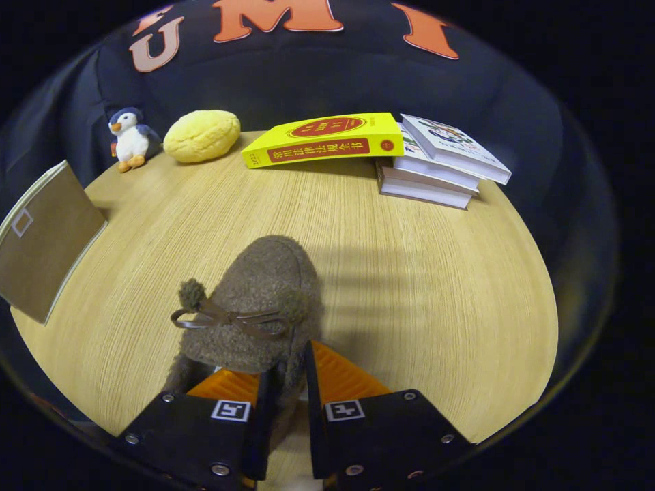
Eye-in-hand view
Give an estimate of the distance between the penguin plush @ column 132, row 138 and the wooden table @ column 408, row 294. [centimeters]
71.7
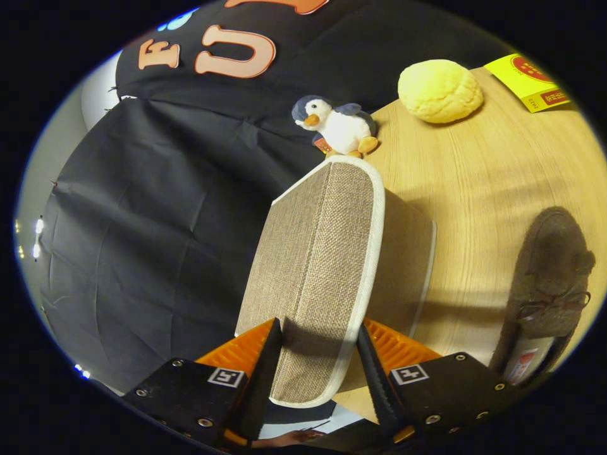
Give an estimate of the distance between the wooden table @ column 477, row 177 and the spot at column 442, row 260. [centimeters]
14.6
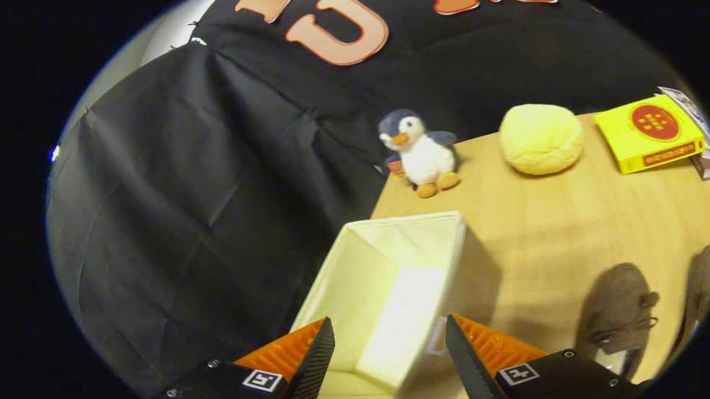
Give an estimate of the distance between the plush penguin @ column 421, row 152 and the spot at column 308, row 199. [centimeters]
58.6
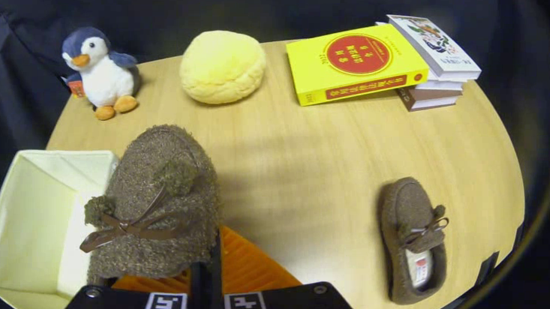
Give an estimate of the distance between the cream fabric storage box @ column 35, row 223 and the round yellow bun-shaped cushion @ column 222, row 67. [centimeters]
43.7
